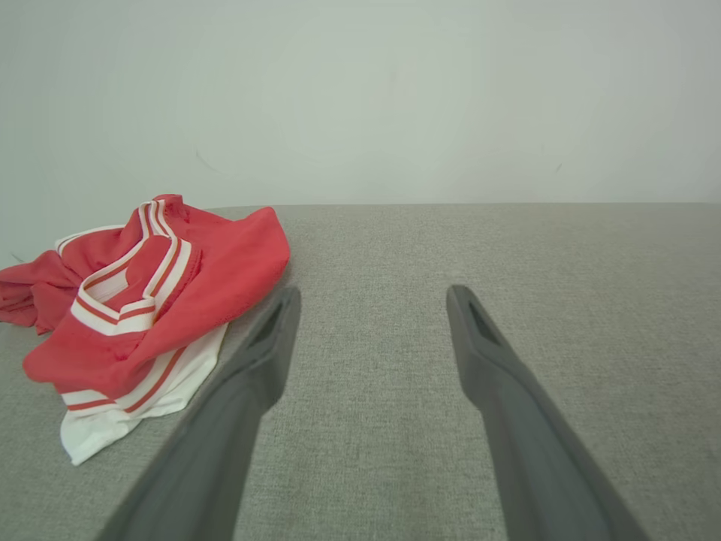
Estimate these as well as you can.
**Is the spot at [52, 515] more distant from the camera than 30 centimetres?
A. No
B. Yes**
A.

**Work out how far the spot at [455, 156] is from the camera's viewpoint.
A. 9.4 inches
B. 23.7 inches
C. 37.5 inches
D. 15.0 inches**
B.

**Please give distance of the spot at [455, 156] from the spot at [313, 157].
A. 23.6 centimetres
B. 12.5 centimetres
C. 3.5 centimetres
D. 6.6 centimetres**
A.

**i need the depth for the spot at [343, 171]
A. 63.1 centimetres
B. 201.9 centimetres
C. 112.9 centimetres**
A.

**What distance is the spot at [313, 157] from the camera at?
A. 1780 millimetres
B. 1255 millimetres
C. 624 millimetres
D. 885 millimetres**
C.

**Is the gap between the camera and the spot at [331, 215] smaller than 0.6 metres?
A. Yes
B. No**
A.

